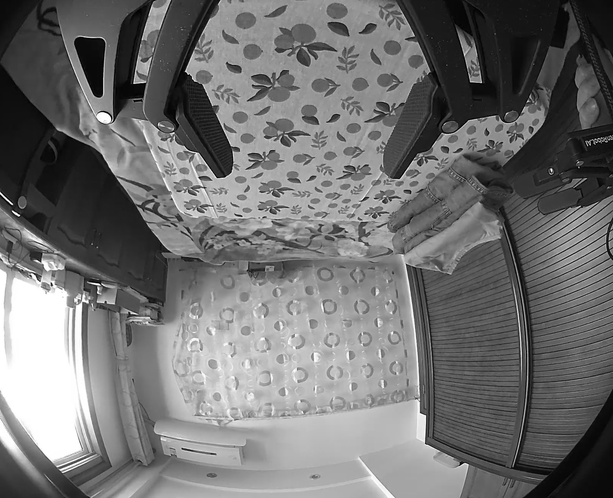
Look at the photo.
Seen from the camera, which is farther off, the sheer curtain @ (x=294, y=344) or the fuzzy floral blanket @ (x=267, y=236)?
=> the sheer curtain
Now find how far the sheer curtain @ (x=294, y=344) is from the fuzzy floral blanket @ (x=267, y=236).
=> 1.29 meters
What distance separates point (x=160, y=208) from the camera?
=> 0.90 meters
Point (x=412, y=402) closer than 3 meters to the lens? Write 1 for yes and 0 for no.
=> 1
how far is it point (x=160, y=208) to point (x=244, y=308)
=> 1.46 meters
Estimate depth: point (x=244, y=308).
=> 2.11 meters
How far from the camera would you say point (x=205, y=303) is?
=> 2.04 meters
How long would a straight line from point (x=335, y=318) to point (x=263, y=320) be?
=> 0.68 meters
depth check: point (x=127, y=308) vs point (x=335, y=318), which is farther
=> point (x=335, y=318)
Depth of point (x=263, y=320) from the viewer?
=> 2.09 meters
